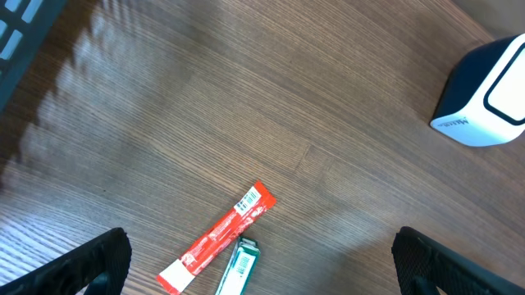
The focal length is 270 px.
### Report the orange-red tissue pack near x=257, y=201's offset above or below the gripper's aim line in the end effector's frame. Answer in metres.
It's 0.123 m down.

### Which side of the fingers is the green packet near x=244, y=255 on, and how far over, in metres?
Close to 0.019 m to the left.

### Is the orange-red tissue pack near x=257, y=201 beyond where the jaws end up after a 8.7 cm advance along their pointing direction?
Yes.

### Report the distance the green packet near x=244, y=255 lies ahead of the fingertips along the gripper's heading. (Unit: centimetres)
Roughly 13.2 cm.

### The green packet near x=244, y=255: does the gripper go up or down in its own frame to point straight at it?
Move the gripper down.

